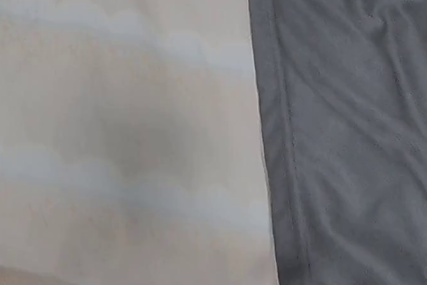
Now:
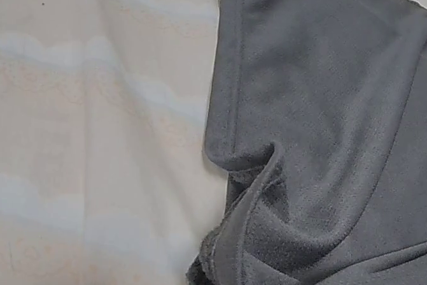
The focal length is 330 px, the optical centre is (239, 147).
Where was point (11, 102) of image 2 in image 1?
[35, 73]
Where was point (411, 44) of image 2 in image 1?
out of view
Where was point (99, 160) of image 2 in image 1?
[125, 128]
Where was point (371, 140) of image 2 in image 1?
[408, 91]
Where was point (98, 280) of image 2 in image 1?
[131, 240]
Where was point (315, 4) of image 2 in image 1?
out of view
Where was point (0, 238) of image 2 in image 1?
[42, 207]
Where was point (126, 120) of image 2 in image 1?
[150, 82]
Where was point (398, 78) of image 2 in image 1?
out of view
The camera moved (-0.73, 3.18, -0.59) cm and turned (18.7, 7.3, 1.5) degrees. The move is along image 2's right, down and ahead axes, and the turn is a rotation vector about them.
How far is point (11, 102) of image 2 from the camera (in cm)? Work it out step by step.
Match in image 1: (35, 73)
Lens distortion: too large to triangulate
Depth by eye ~ 13.2 cm
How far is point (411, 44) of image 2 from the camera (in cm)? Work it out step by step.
Match in image 1: out of view, so can't triangulate
Depth by eye ~ 30.3 cm
